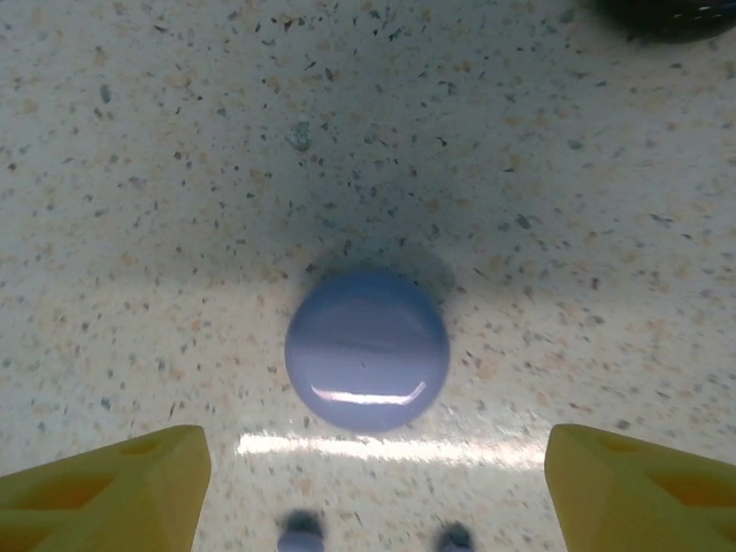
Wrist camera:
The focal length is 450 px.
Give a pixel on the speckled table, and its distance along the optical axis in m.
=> (174, 173), 0.143 m
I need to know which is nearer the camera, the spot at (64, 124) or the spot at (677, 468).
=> The spot at (677, 468)
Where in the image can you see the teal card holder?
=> Not in the image
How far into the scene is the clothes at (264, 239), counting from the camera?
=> Not found
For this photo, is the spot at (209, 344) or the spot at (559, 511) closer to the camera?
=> The spot at (559, 511)
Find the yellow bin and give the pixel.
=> Not in frame
